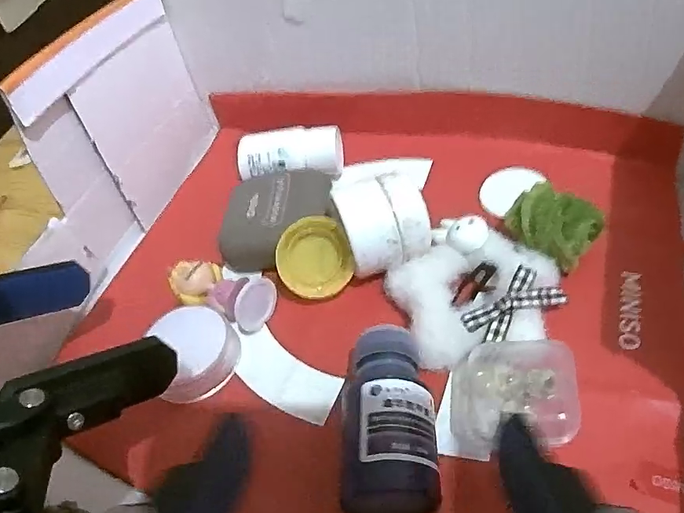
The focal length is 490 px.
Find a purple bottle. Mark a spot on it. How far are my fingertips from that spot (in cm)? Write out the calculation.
Where the fingertips would meet: pixel (374, 431), depth ≈ 12.9 cm
Purple bottle: pixel (389, 482), depth ≈ 11.4 cm
Forward = object depth − fingertip depth = 11.4 − 12.9 = -1.5 cm
Right of the fingertips ≈ 0.3 cm
Down from the fingertips ≈ 0.9 cm
Total distance = √(forward² + right² + down²) = √((-1.5)² + 0.3² + 0.9²) = 1.8 cm
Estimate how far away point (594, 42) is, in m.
0.167
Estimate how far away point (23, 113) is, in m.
0.154
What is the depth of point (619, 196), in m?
0.192
